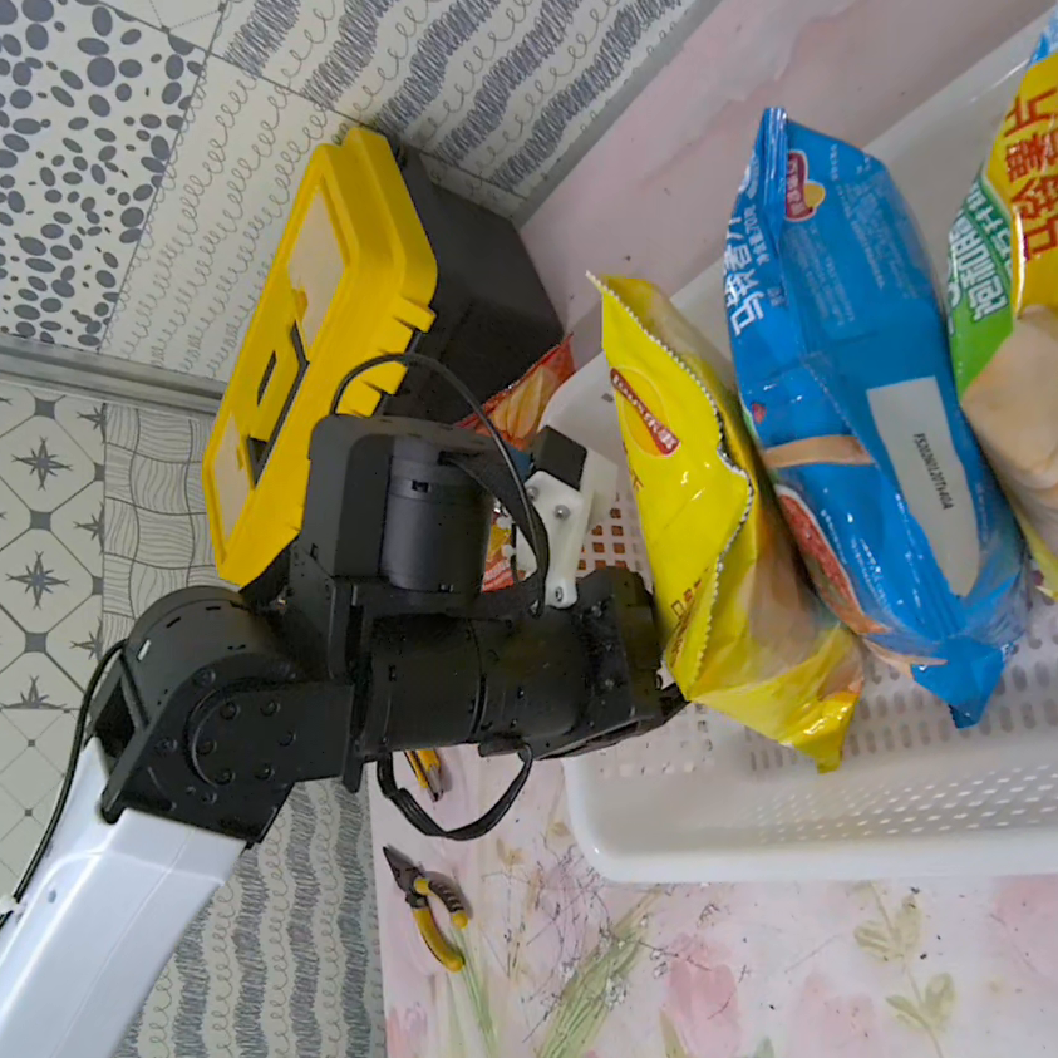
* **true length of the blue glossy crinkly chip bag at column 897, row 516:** 264 mm
